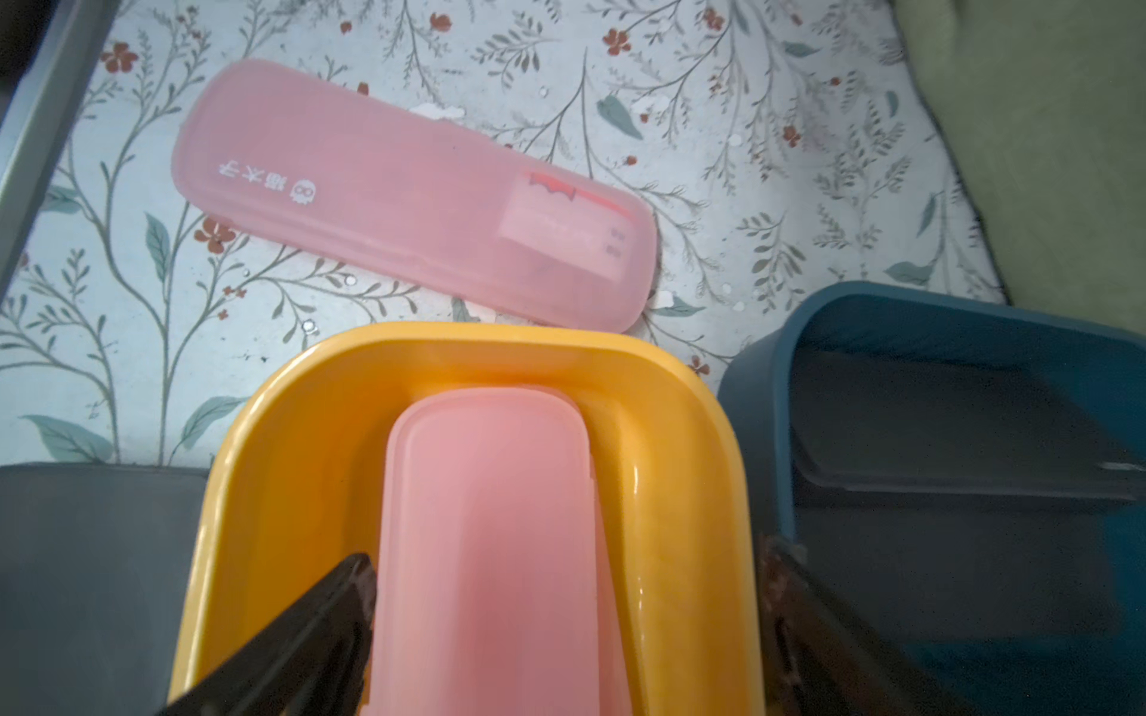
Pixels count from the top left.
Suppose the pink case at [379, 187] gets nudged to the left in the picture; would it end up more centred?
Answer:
no
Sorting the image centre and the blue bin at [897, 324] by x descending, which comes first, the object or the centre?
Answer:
the object
